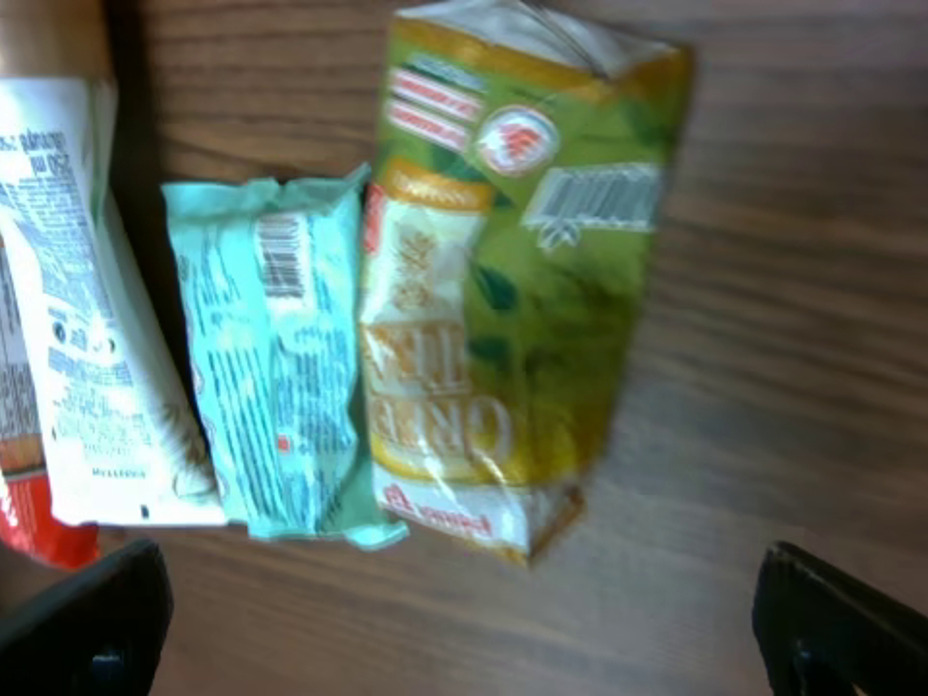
Q: Suppose the cream tube is moved to where the green packet seen at (263, 234) now sits. Which way does it go in the image, left or right?
A: right
Q: Would the cream tube mostly fit inside a crop of the image's right half?
A: no
Q: If the gripper shifted slightly right, as seen from its camera, would its distance to the green packet seen at (263, 234) become larger or smaller?
A: larger
Q: Viewed upside down, would the green packet seen at (263, 234) look higher in the photo than the cream tube?
A: yes
